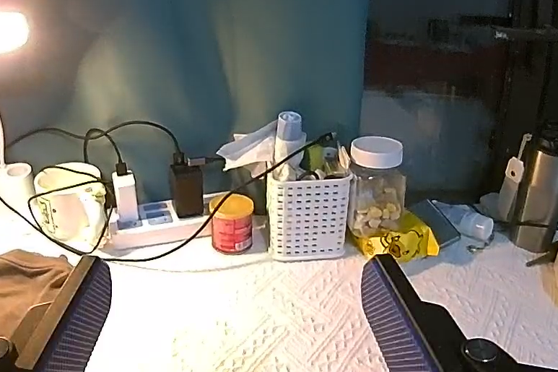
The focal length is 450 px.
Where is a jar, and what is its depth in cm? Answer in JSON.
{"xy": [377, 187], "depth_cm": 51.2}
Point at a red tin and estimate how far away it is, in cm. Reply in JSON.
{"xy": [232, 223], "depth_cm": 54.7}
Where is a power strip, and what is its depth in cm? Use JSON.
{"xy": [163, 227], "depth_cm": 57.9}
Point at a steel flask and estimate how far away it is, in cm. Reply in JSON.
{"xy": [542, 191], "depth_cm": 47.7}
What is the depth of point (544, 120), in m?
0.586
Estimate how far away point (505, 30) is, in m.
0.512
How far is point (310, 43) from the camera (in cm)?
50.1
